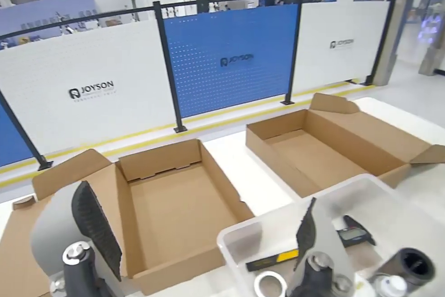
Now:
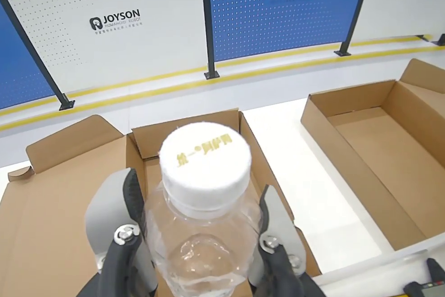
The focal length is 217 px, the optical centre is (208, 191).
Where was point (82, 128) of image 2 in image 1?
[79, 160]
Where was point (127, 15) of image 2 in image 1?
[102, 86]
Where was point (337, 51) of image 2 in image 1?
[282, 101]
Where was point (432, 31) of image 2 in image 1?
[358, 75]
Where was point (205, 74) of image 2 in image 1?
[175, 129]
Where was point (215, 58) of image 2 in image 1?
[182, 115]
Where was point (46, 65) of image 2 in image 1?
[26, 131]
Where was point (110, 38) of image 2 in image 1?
[87, 105]
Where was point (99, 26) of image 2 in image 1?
[77, 95]
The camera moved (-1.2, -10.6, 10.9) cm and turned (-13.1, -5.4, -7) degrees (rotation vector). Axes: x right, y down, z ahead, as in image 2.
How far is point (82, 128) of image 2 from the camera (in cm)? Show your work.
Match in image 1: (79, 160)
Lens distortion: small
Corrected for the turn = (79, 160) rotated by (13.1, 5.4, 7) degrees = (105, 95)
Parallax in y = 95 - 128 = -33 px
Pixels from centre = 95 - 191 = -96 px
Depth = (focal length * move down - pixels from centre * move ahead) / parallax = (217 * (-10.6) - (-96) * 10.9) / (-33) = (-2300.2 - (-1046.4)) / (-33) = -1253.8 / (-33) = 38.0 cm
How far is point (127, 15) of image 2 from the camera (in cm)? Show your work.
Match in image 1: (102, 86)
Lens distortion: too large to triangulate
Estimated depth ≈ 165.9 cm
